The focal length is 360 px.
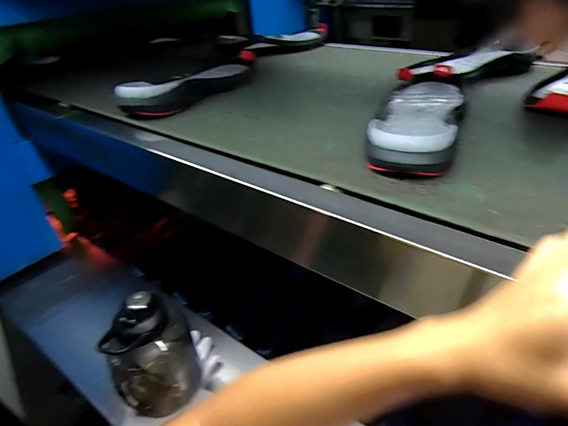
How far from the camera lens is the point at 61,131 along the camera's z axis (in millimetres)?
684

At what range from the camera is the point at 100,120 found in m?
0.654

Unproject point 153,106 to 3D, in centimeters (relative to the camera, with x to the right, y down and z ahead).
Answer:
(-21.8, -17.9, 61.9)

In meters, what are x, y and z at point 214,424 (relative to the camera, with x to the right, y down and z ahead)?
(-0.047, 0.145, 0.248)

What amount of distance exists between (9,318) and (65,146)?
0.405 meters

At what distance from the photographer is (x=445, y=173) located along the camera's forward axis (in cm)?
41.8

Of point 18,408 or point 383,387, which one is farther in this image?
point 18,408

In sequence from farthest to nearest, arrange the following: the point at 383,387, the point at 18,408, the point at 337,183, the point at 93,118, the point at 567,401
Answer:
the point at 18,408
the point at 93,118
the point at 337,183
the point at 383,387
the point at 567,401

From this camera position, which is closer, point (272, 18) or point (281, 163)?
point (281, 163)

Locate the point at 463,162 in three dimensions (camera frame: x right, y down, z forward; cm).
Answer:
(22.9, -6.5, 43.5)

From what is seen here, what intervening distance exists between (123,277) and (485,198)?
882 mm

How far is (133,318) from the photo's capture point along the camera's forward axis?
0.539m

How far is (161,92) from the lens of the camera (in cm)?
61.7

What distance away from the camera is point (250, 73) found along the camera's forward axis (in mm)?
744

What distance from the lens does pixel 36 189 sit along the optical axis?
3.052 ft

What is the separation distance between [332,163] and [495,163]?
209 millimetres

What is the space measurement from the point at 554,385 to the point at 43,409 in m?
1.347

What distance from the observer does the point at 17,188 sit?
3.227 feet

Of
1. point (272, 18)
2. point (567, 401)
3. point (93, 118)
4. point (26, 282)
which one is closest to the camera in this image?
point (567, 401)

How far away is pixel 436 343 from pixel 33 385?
119.7 cm

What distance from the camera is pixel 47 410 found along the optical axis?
3.665 ft

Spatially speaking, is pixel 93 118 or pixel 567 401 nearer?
pixel 567 401

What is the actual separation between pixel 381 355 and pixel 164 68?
1337 mm
